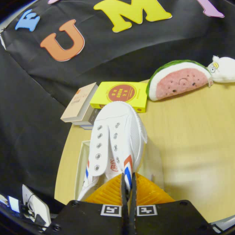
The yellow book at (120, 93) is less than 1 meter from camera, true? yes
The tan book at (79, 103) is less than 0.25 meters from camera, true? no
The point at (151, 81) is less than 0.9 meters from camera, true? yes
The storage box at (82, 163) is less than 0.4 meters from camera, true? yes
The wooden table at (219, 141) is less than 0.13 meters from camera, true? no
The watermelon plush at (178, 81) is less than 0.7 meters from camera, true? yes
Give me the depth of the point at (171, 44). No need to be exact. 0.50 meters
